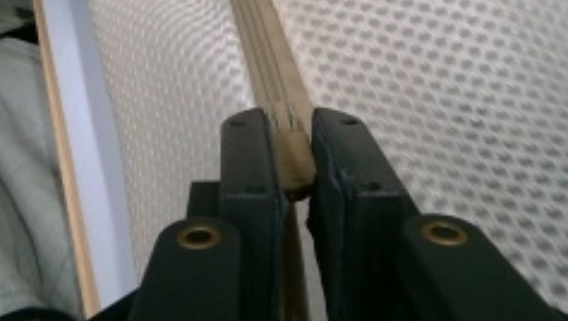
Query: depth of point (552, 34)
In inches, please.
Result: Point (552, 34) lies at roughly 6.5 inches from the camera.
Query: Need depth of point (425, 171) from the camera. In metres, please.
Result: The camera sees point (425, 171) at a depth of 0.136 metres.
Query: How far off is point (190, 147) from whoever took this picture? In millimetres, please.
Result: The camera sees point (190, 147) at a depth of 150 millimetres.
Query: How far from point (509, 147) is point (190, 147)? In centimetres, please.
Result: A straight line from point (190, 147) to point (509, 147) would be 8.7 centimetres long.
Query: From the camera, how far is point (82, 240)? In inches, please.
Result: The camera is separated from point (82, 240) by 7.8 inches.
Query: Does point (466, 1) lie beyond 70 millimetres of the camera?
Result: Yes
